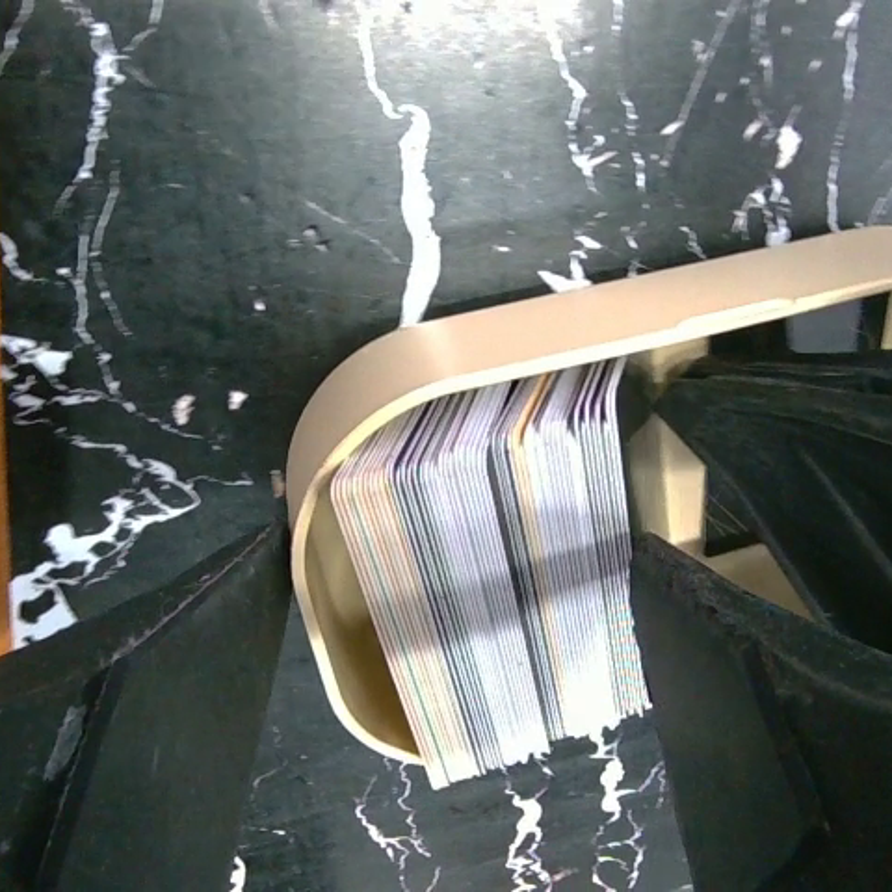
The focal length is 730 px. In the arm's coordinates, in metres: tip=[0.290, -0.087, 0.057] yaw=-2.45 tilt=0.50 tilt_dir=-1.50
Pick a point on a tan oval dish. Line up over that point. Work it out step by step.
Tan oval dish: pixel (575, 324)
Spot straight below the gripper: (458, 543)
Offset right in the image ~ 0.027 m
Offset up in the image ~ 0.041 m
Image right, in the arm's axes = (cos(yaw), sin(yaw)) = (cos(-2.45), sin(-2.45)) = (-0.770, -0.638)
Image up, in the arm's axes = (-sin(yaw), cos(yaw)) = (0.638, -0.770)
Move = offset right * image right + offset up * image up = 0.027 * (-0.770, -0.638) + 0.041 * (0.638, -0.770) = (0.005, -0.049) m
New position = tip + move = (0.290, -0.087) + (0.005, -0.049) = (0.295, -0.136) m
Length of the move = sqrt(0.005**2 + (-0.049)**2) = 0.049 m
Lined up before the move (within 0.02 m)? 0.049 >= 0.02, so no
